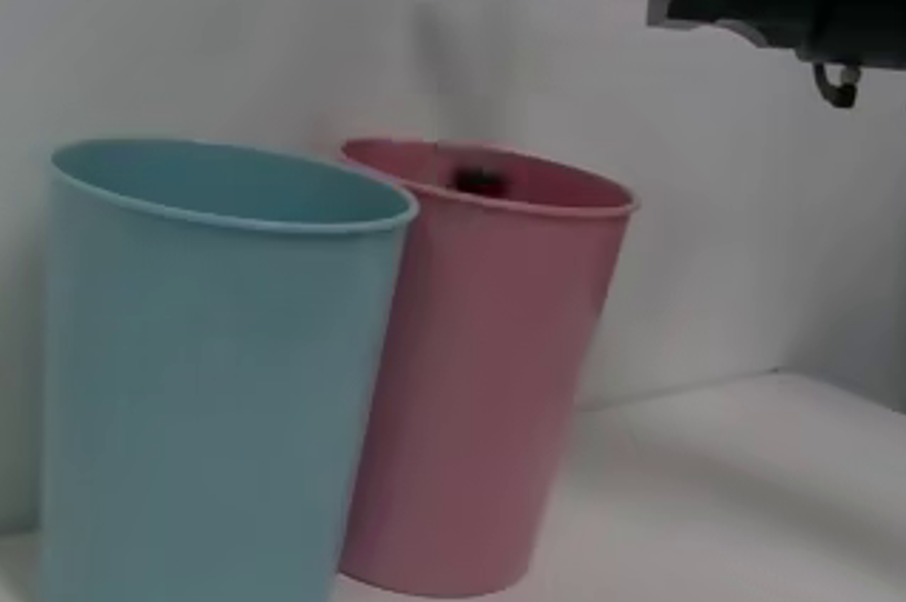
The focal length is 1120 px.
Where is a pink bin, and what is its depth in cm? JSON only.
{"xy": [501, 291], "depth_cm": 51.9}
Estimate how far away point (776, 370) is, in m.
1.03
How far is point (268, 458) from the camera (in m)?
0.45
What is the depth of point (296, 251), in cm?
41.2
